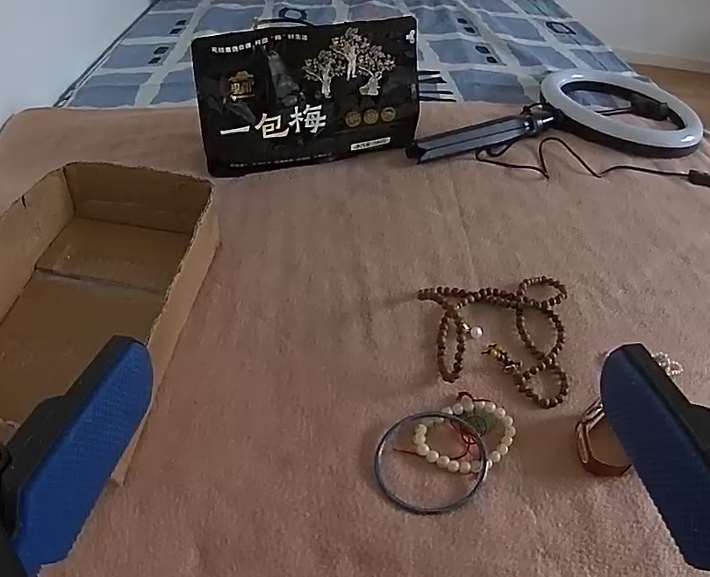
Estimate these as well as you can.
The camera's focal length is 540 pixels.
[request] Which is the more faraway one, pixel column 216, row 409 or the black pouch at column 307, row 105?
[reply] The black pouch at column 307, row 105
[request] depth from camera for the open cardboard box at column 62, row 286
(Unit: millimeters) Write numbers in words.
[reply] Four hundred seventeen millimetres
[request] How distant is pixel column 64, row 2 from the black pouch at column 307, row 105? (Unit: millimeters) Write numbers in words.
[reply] Five hundred seventeen millimetres
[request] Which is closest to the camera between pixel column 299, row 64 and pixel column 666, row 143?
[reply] Pixel column 299, row 64
